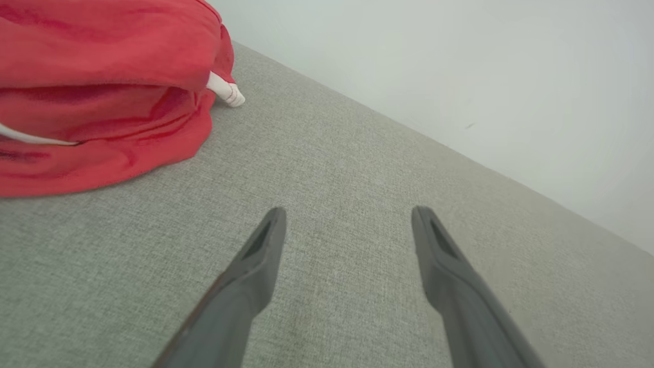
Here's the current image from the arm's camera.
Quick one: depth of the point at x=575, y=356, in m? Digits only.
0.229

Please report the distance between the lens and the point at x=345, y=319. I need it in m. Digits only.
0.183

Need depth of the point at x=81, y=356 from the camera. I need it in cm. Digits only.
13.1

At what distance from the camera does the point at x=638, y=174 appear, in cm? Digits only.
62.9

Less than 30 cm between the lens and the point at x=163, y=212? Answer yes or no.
Yes.

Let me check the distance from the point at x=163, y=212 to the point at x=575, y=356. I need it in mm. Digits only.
330

